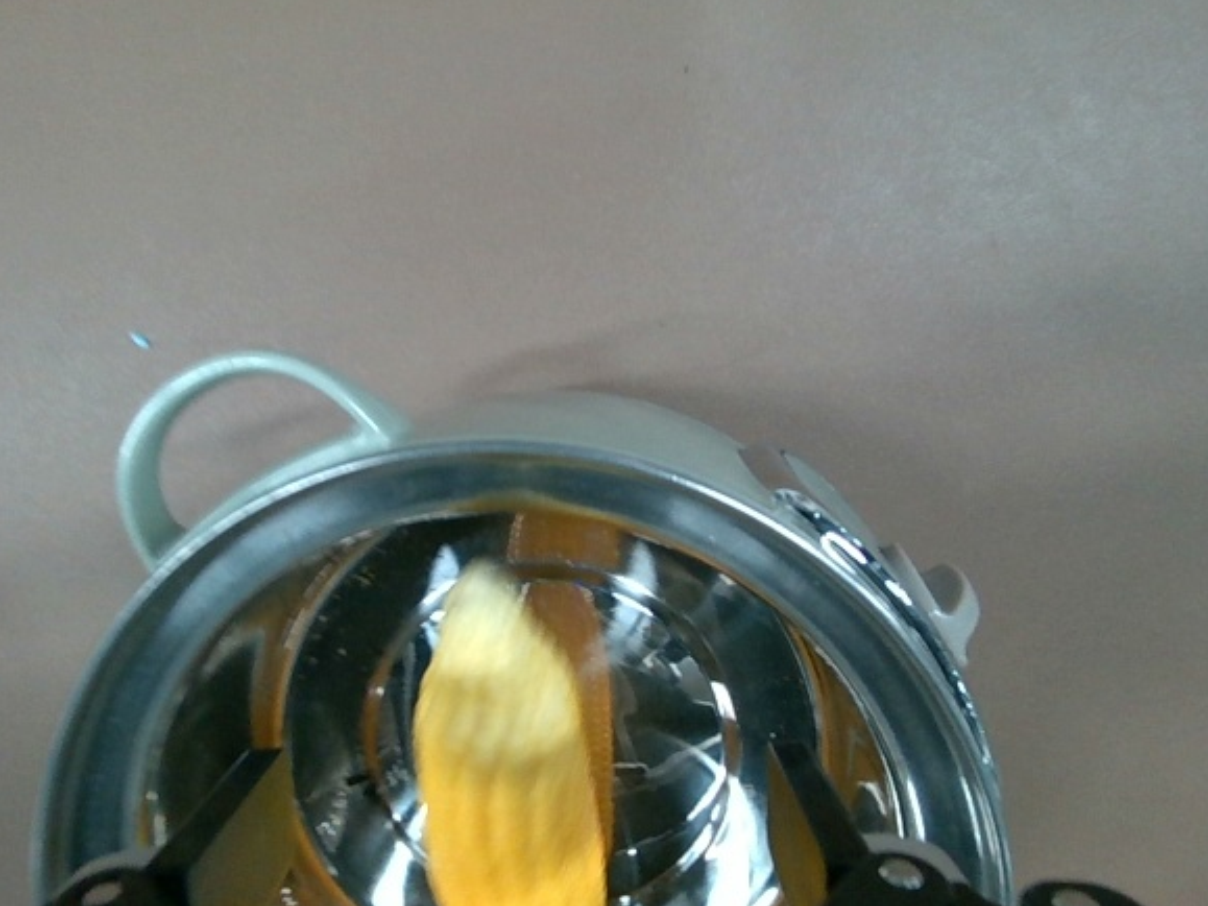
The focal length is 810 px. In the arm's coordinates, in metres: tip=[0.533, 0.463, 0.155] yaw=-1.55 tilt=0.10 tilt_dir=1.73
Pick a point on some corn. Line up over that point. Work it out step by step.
Corn: at (512, 790)
Going straight down, the gripper lands at: (551, 700)
Error right in the image ≈ -0.008 m
Error up in the image ≈ -0.019 m
Image right, in the arm's axes = (cos(yaw), sin(yaw)) = (cos(-1.55), sin(-1.55)) = (0.021, -1.000)
Image up, in the arm's axes = (-sin(yaw), cos(yaw)) = (1.000, 0.021)
Move = error right * image right + error up * image up = -0.008 * (0.021, -1.000) + (-0.019) * (1.000, 0.021) = (-0.019, 0.008) m
New position = tip + move = (0.533, 0.463) + (-0.019, 0.008) = (0.514, 0.471) m
Length of the move = sqrt((-0.019)^2 + 0.008^2) = 0.021 m
Lined up before moving (within 0.02 m)? 0.021 >= 0.02, so no
